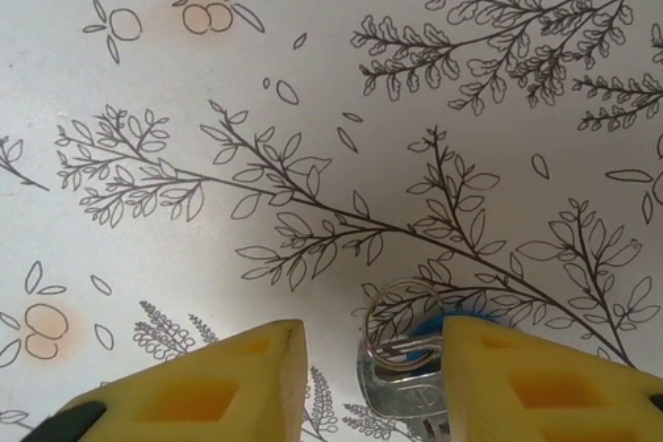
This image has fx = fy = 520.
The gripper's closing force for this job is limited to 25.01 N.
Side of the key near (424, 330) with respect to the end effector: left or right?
right
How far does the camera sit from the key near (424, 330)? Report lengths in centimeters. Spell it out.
eleven centimetres
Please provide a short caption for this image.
Yellow gripper jaws near metal keys
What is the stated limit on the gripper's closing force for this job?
25.01 N
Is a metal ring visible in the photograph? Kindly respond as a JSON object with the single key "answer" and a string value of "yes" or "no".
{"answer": "yes"}
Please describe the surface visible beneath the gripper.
The surface is pale and printed with dark outlines of leafy branches and small orange-tinted fruits.
